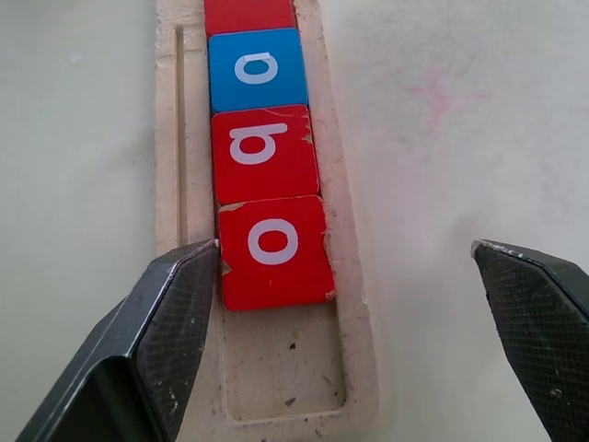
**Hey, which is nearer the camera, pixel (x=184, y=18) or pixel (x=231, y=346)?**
pixel (x=231, y=346)

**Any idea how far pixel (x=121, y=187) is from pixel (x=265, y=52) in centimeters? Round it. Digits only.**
6

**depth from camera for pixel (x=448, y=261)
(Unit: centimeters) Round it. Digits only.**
11

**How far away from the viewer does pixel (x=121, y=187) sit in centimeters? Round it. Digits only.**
12

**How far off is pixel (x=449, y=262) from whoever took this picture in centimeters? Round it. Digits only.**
11

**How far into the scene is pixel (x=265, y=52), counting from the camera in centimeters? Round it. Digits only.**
12

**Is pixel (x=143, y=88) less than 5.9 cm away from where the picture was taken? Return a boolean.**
False

